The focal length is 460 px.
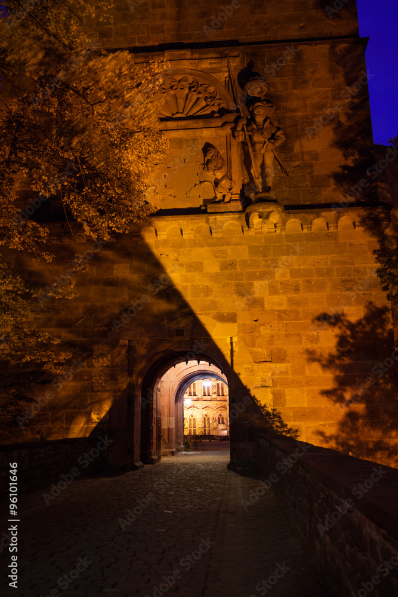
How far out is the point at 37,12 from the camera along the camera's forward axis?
7258 mm

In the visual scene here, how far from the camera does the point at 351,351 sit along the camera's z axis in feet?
33.7

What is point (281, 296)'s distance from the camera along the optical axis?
10.7 metres

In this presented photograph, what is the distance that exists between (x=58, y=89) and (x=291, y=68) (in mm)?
7142

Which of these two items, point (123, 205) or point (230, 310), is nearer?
point (123, 205)

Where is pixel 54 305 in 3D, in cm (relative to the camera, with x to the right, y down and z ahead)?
(-352, 17, 1108)

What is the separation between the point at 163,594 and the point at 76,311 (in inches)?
332

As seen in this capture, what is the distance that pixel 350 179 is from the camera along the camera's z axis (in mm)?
11344

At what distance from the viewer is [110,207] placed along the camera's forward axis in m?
8.88

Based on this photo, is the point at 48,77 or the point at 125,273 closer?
the point at 48,77

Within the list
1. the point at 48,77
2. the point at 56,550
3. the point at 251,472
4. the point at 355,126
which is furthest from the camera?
the point at 355,126

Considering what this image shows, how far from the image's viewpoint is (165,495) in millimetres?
7086

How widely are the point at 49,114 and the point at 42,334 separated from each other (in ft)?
21.7

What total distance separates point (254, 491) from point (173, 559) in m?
3.58

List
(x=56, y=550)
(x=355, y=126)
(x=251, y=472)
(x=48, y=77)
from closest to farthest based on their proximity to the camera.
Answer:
(x=56, y=550)
(x=48, y=77)
(x=251, y=472)
(x=355, y=126)

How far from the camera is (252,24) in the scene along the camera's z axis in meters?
13.0

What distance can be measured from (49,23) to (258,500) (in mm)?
8047

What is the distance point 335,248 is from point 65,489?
7.75 meters

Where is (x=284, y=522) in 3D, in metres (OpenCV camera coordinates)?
(0.88, 2.31, 4.71)

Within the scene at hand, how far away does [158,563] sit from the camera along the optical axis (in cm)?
380

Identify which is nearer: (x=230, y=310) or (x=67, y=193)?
(x=67, y=193)

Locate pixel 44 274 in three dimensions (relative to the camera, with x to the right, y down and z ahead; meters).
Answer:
(-3.84, -0.60, 11.34)

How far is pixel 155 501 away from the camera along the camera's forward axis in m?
6.55
